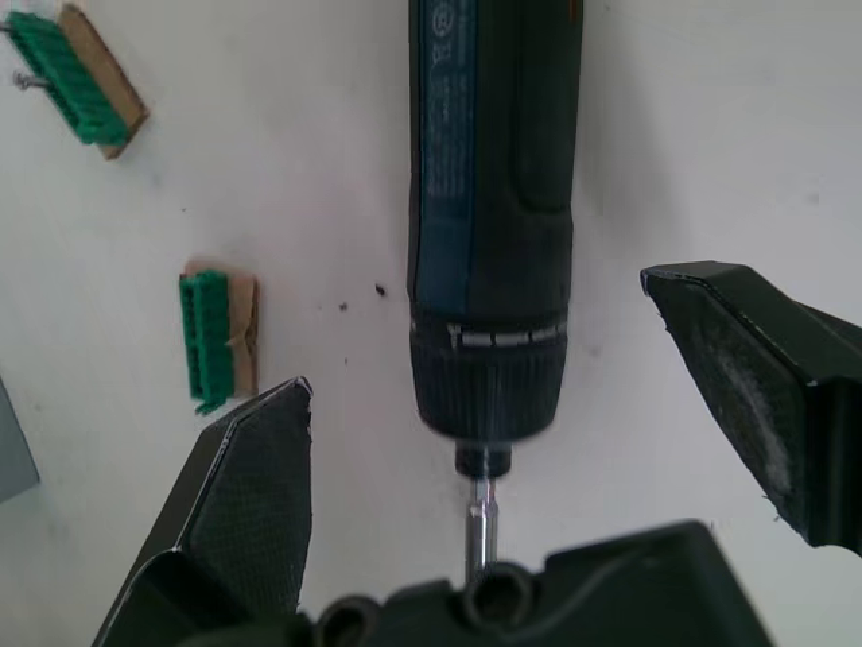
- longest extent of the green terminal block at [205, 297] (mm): 51
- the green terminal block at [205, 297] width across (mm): 16
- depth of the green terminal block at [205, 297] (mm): 187
